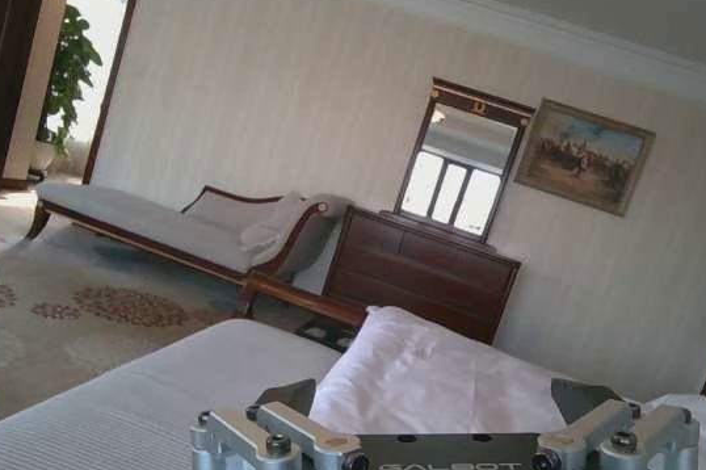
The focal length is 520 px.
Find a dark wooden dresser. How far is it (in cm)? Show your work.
Pixel: (446, 280)
Endpoints: (337, 248), (506, 300)
Span in the image = sqrt((506 - 337)^2 + (300 - 248)^2) = 177 px
True span ≈ 112.4 cm
Depth = focal length * true span / span in the image = 520 * 112.4 / 177 = 330.2 cm
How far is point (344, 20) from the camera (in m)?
3.62
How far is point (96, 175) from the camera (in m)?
3.89
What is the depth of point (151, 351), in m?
2.34
